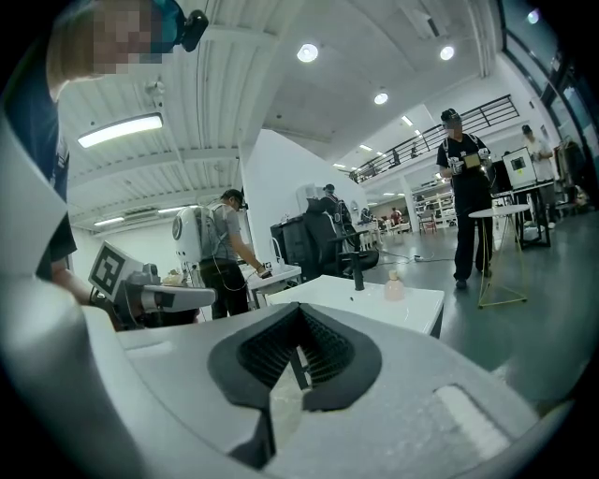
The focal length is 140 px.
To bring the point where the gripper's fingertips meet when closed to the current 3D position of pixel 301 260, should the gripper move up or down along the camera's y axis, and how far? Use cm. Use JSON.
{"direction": "down", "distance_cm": 25.7}

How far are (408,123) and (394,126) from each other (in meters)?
0.684

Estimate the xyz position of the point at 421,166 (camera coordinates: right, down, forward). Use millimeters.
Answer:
(4223, -2382, 3733)

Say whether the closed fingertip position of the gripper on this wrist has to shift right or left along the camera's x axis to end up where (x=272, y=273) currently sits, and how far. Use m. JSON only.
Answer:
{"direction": "left", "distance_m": 0.239}

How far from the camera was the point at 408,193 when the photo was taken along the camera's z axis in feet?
14.208

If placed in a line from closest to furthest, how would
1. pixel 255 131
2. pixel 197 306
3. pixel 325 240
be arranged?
pixel 197 306 < pixel 325 240 < pixel 255 131

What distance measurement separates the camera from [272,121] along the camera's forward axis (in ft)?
14.741

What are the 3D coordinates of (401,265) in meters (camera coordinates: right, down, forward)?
(1.571, 0.461, 1.886)

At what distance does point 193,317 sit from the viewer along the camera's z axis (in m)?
0.167

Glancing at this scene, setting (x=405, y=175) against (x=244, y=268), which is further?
(x=405, y=175)

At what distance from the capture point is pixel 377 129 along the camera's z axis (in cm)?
490.4

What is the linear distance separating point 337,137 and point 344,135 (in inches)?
16.14

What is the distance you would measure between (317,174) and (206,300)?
369.0cm

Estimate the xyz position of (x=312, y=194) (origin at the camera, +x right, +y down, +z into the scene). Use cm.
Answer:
(25.8, -88.4, 295.0)

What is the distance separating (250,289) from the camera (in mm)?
1040

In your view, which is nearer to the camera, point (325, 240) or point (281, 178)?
point (325, 240)

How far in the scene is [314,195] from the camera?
2.974 m

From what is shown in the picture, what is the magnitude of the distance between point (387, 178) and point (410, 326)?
613.2 centimetres

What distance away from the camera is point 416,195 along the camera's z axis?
433.8 cm

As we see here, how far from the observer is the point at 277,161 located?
2.848m

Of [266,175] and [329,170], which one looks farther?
[329,170]

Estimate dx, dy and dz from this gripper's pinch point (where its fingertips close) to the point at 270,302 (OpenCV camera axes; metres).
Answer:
(-0.154, 0.309, 0.603)

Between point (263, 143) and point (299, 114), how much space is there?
312.6 cm

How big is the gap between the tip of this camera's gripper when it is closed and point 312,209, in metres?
1.439

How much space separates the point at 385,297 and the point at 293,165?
3.233 meters

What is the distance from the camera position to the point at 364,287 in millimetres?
607

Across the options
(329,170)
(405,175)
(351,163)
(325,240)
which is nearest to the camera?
(325,240)
